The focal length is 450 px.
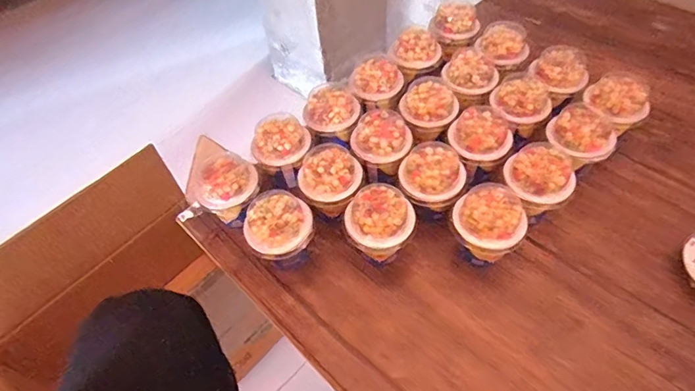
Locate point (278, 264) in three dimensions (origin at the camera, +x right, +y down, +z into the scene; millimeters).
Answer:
(-75, 75, 487)

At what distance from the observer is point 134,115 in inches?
53.85

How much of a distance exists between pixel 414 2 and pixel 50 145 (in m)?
1.09

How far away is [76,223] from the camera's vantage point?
725 millimetres

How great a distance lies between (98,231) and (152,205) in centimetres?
9.7

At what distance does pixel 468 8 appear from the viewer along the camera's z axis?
626mm

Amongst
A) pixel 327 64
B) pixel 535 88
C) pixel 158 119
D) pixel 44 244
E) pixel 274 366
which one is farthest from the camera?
pixel 158 119

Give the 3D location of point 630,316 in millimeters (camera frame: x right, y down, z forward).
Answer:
(272, 116, 427)

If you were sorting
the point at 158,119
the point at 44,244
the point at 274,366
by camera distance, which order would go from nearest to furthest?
1. the point at 44,244
2. the point at 274,366
3. the point at 158,119

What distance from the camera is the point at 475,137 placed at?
0.48 m

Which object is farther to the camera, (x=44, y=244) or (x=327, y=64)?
(x=327, y=64)

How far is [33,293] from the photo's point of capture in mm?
716

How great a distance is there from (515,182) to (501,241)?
0.243 ft

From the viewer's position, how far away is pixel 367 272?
18.92 inches

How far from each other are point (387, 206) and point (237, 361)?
50.9 centimetres

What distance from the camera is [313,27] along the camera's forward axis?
43.72 inches

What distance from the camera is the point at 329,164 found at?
1.558ft

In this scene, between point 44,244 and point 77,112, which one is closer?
point 44,244

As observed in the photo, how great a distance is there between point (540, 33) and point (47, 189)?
1337mm

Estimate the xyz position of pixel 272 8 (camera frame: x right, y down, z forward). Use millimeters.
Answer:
(-209, -520, 1238)

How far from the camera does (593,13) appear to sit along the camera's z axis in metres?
0.71

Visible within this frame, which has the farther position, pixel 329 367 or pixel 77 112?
pixel 77 112

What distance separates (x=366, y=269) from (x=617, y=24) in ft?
1.88
